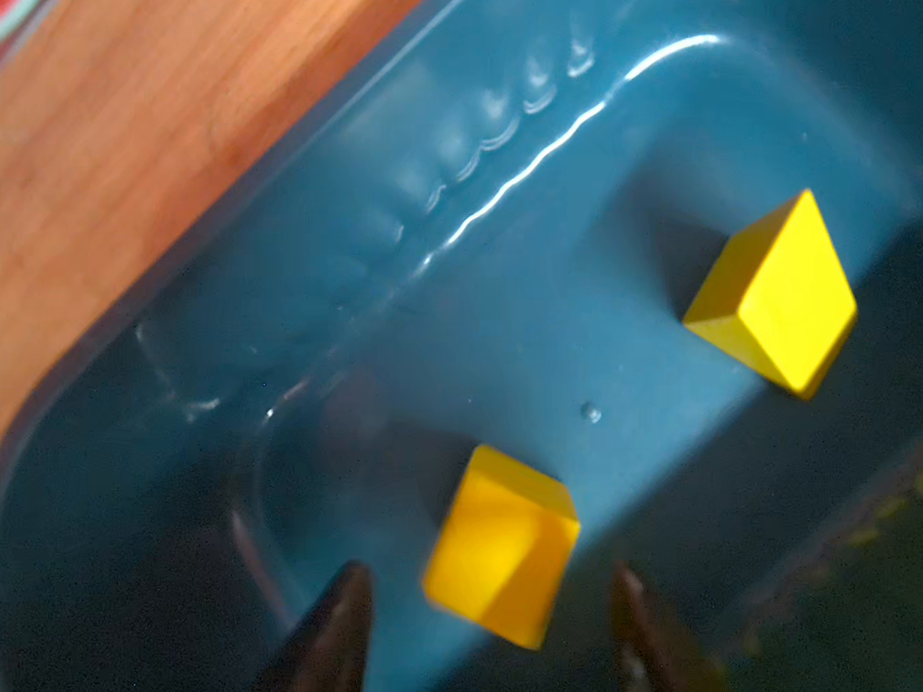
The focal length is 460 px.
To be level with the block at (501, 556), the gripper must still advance 1 cm.
